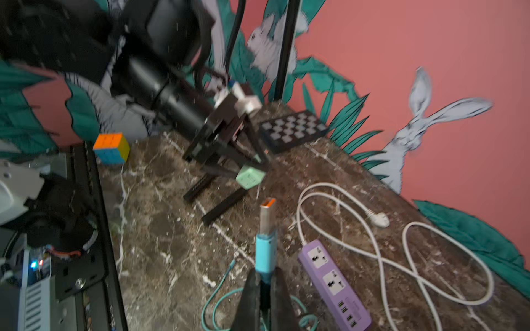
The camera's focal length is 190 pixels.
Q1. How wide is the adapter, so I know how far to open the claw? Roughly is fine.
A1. About 32 mm across.

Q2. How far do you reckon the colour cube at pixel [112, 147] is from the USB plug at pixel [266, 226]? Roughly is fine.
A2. My estimate is 558 mm.

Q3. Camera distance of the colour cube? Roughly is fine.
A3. It's about 477 mm away.

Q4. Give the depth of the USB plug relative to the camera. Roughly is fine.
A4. The depth is 84 mm.

